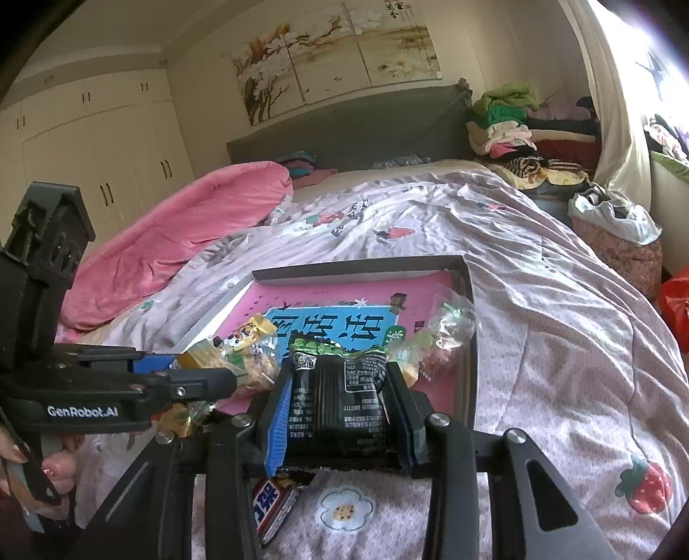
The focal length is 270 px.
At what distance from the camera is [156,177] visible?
6.563ft

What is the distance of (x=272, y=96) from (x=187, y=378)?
2.64 m

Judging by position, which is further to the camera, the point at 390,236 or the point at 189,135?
the point at 189,135

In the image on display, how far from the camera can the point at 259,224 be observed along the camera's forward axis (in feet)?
2.87

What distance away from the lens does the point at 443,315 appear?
0.18 m

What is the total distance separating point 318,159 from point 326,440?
87.89 inches

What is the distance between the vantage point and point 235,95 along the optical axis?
187.4 centimetres

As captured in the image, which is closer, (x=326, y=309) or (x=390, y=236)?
(x=326, y=309)

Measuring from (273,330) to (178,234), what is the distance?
2.098 ft

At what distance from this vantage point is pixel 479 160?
52.97 inches

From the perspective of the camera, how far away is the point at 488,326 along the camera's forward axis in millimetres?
214

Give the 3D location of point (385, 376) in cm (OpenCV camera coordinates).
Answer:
(1.9, 3.2, 10.8)

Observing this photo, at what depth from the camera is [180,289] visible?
0.49m

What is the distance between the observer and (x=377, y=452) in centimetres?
8.4

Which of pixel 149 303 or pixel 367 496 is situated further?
pixel 149 303

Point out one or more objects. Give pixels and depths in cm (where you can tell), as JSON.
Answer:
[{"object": "pink duvet", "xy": [181, 242], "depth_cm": 66.4}, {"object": "bag", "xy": [616, 216]}]

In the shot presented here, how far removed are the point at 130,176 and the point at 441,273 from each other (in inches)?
111.08

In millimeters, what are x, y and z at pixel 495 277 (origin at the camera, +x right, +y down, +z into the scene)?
(174, -28, 264)
